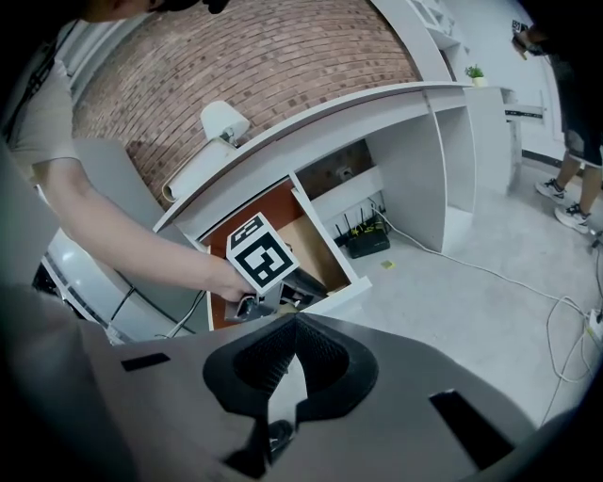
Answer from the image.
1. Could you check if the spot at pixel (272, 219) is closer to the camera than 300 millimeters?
No.
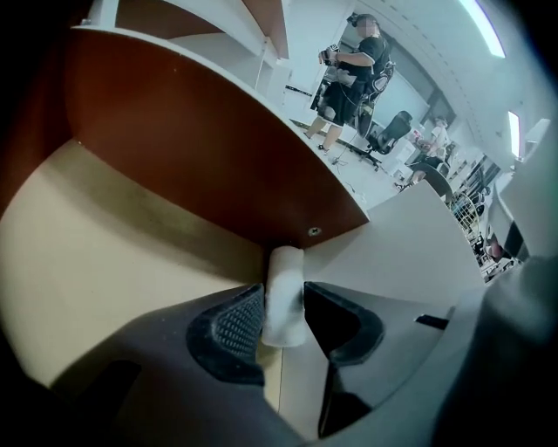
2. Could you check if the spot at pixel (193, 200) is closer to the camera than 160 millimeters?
Yes.
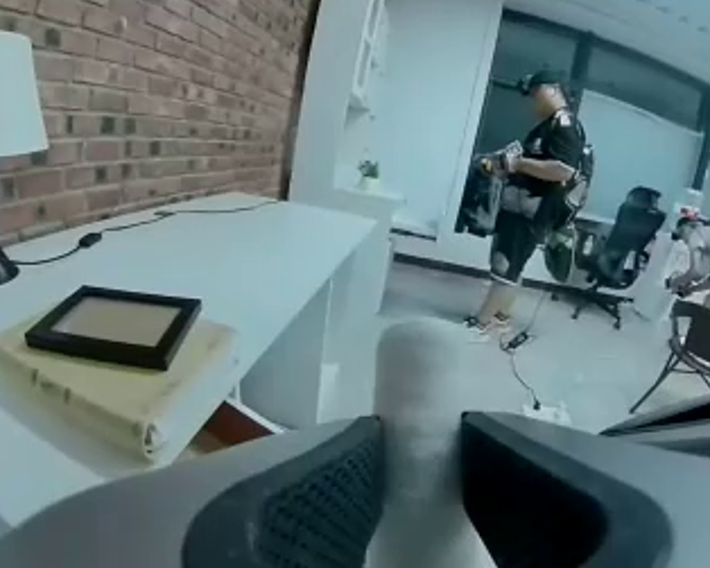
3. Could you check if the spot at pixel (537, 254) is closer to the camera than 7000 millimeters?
Yes.
